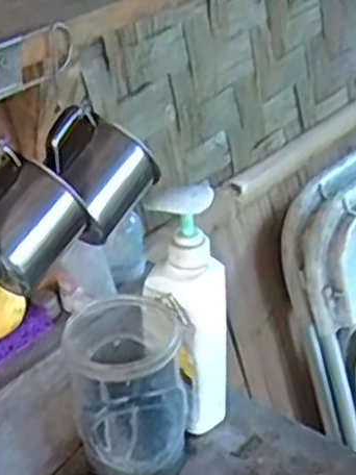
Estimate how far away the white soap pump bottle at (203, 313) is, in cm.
70.1
